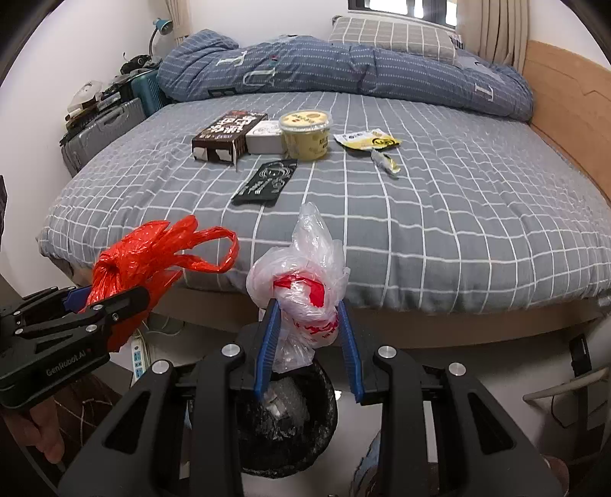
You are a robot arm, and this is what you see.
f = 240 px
- pixel (266,220) or pixel (259,416) nearer to camera
A: pixel (259,416)
B: pixel (266,220)
- B
- Which is closer: pixel (362,382), pixel (283,285)?
A: pixel (362,382)
B: pixel (283,285)
- A
- From where this photo was taken, how far away is pixel (148,288)?
A: 0.272 m
B: 0.142 m
- B
- Tell me the distance from the viewpoint to pixel (479,374).
A: 0.541 m
B: 1.010 m
C: 3.519 m
D: 1.885 m
- A
- Estimate the true distance between pixel (148,288) and pixel (231,426).
A: 0.261 m
B: 0.140 m
C: 0.489 m
- B
- I need the actual distance from pixel (479,374) to pixel (362,382), not the on-screen one.
A: 4.156 m
B: 2.406 m
C: 0.806 m
D: 1.393 m
- C
- Give me the range from the camera to pixel (231,426).
A: 0.099 m
B: 0.046 m
- B
